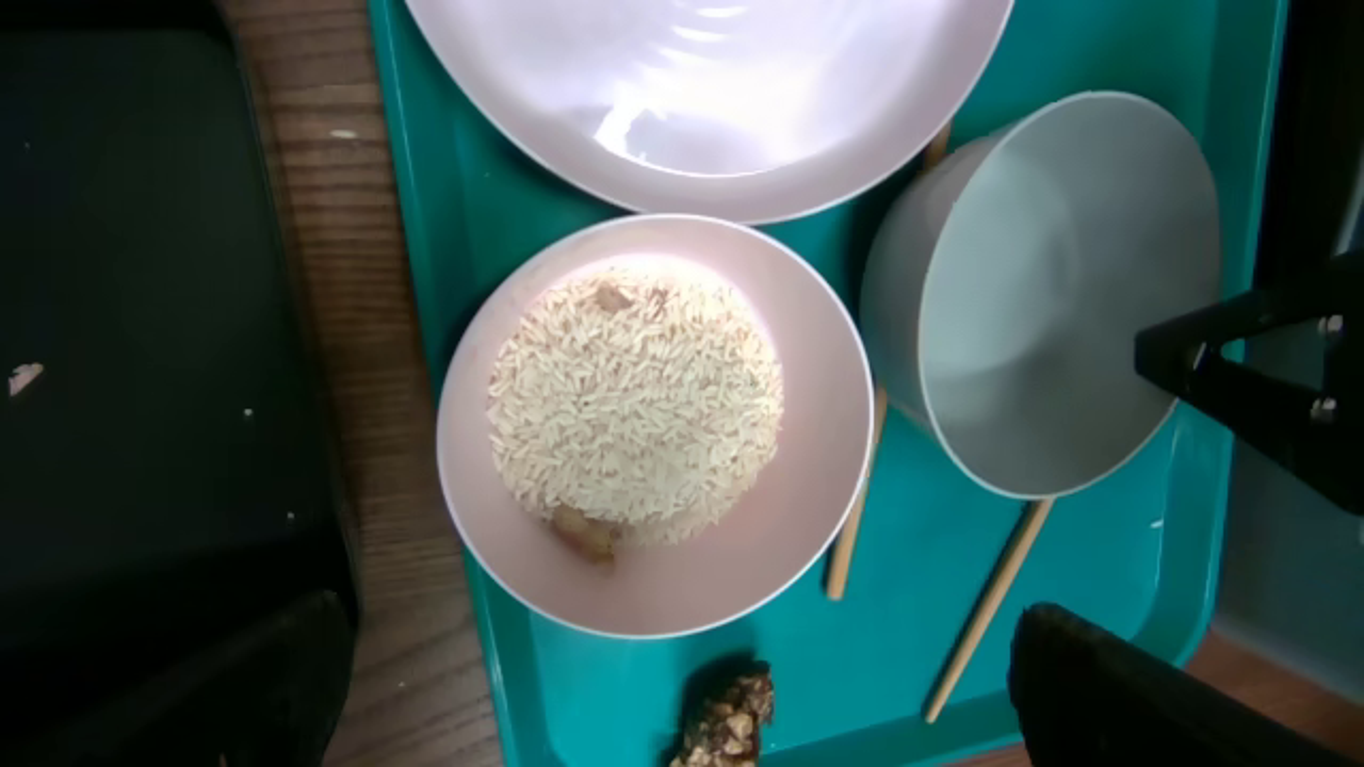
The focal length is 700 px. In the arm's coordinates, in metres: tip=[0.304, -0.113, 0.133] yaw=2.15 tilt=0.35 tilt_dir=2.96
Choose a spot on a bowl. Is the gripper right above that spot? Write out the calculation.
Bowl: at (685, 586)
Where the gripper would land: (585, 417)
Offset right in the image ≈ 0.027 m
Offset up in the image ≈ -0.051 m
Image right, in the arm's axes = (cos(yaw), sin(yaw)) = (cos(2.15), sin(2.15)) = (-0.547, 0.837)
Image up, in the arm's axes = (-sin(yaw), cos(yaw)) = (-0.837, -0.547)
Move = offset right × image right + offset up × image up = 0.027 × (-0.547, 0.837) + (-0.051) × (-0.837, -0.547) = (0.028, 0.050) m
Goal = tip + move = (0.304, -0.113) + (0.028, 0.050) = (0.332, -0.063) m
Length of the move = √(0.028² + 0.050²) = 0.057 m
Lined up (within 0.02 m)? 0.057 ≥ 0.02, so no
